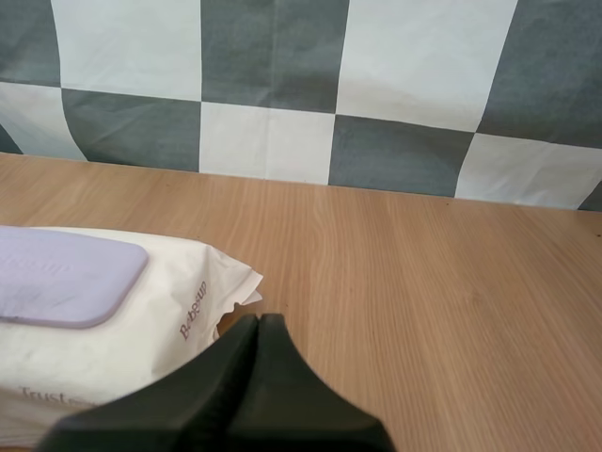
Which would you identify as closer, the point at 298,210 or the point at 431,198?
the point at 298,210

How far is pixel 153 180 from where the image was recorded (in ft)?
1.366

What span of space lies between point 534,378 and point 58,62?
0.542 m

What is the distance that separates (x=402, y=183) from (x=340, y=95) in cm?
12.8

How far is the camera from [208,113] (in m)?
0.424

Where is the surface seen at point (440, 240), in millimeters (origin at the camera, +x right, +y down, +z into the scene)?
(140, 11, 371)

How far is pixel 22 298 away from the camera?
0.177 metres

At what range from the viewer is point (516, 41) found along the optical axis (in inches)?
13.95

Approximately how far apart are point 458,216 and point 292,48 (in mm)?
262

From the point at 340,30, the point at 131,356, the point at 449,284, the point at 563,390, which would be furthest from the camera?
the point at 340,30

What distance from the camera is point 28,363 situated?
160mm

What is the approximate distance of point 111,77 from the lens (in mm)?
410

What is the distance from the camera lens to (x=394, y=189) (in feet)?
1.470

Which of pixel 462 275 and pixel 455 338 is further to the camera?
pixel 462 275

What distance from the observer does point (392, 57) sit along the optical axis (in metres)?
0.380

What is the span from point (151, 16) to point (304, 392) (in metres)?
0.442

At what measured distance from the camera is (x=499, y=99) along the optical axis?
381 millimetres

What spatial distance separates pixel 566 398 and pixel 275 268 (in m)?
0.225

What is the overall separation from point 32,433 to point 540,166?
501 millimetres

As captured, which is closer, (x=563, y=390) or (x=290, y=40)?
(x=563, y=390)

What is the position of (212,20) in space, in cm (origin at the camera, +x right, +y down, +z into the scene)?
(-9.8, -22.5, 38.7)

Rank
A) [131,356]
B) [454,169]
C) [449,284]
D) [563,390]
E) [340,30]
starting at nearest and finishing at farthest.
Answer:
[131,356] → [563,390] → [449,284] → [340,30] → [454,169]

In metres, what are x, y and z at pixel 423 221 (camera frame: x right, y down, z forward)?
(0.131, -0.009, 0.396)
